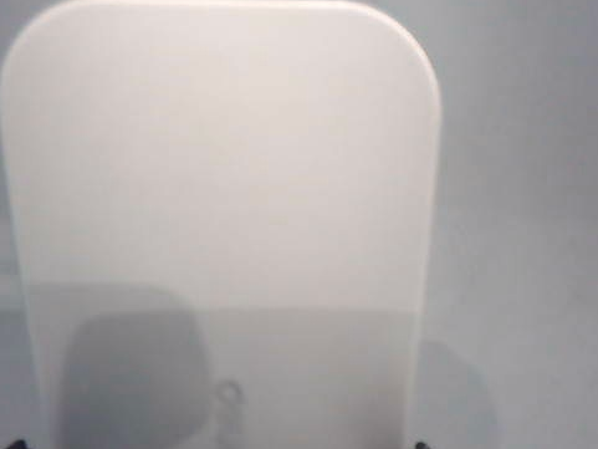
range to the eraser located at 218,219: 3.6 in
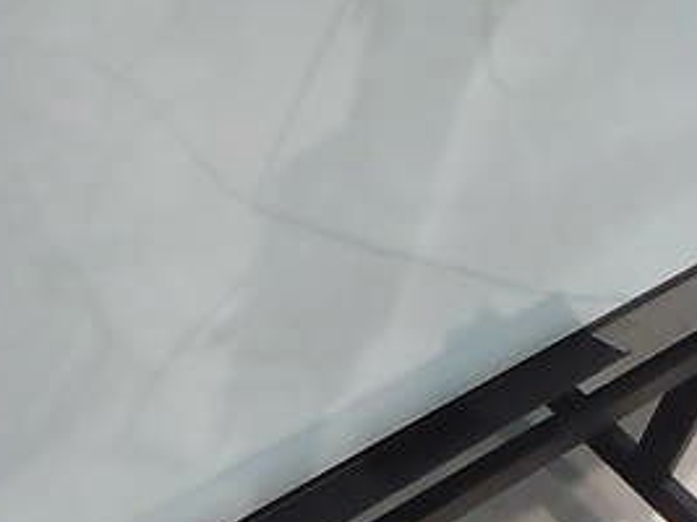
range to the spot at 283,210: 21.9 in
